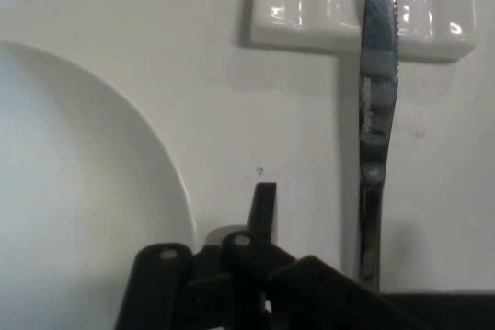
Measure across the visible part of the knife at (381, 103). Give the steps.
True size ≈ 1.6 cm
Opposite edges: (358, 103), (394, 104)
Size in pixels = sqrt((394 - 358)^2 + (104 - 103)^2) = 36 px
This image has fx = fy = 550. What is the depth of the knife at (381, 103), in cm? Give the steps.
Distance from the camera = focal length * true size / size in pixels = 550 * 1.6 / 36 = 24.4 cm
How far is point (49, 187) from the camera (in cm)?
23.1
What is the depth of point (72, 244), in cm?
22.7
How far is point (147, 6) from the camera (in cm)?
25.6
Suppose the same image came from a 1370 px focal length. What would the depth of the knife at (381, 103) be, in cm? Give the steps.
Distance from the camera = focal length * true size / size in pixels = 1370 * 1.6 / 36 = 60.9 cm
